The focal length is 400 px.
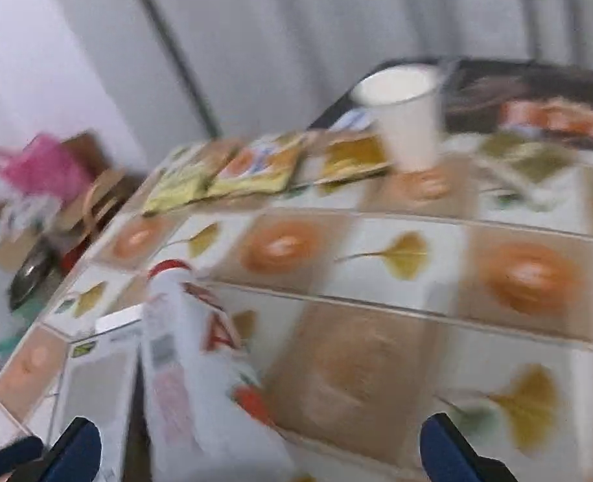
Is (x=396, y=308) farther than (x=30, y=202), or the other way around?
(x=30, y=202)

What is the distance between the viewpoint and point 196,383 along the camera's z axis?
17.7 cm

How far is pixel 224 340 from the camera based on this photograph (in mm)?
213

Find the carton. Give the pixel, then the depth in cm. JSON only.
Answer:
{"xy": [96, 405], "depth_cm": 21.5}

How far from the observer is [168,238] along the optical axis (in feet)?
1.356

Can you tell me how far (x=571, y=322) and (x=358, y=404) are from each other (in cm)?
13.9

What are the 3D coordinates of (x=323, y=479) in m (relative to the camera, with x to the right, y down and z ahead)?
(0.015, 0.117, 0.171)

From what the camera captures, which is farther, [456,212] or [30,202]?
[30,202]

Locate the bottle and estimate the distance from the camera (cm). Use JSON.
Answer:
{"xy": [199, 398], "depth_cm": 16.9}

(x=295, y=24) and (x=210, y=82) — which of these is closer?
(x=295, y=24)

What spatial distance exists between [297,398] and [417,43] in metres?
0.961

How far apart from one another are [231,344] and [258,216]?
0.185 metres

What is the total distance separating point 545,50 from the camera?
69.4 centimetres

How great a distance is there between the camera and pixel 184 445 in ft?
0.495

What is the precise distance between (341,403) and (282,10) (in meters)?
1.037

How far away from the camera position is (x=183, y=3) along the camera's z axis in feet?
3.396

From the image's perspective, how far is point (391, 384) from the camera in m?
0.203

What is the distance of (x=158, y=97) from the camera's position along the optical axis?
1149mm

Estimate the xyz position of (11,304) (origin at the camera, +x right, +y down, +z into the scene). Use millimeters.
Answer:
(-895, 163, 1014)
